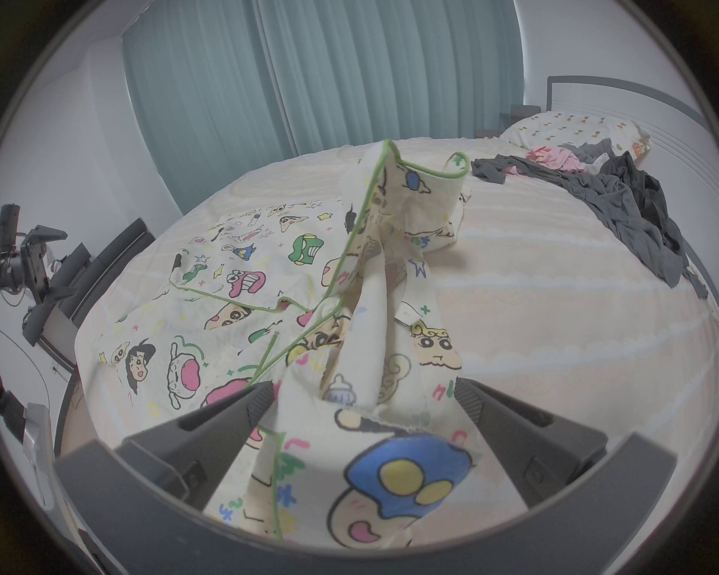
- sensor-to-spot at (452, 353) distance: 116 millimetres
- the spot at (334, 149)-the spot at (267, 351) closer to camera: the spot at (267, 351)
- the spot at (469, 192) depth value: 274 millimetres
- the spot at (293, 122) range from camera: 1085 millimetres
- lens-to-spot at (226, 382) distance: 118 millimetres
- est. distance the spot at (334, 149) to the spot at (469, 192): 944 millimetres
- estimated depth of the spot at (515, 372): 98 millimetres
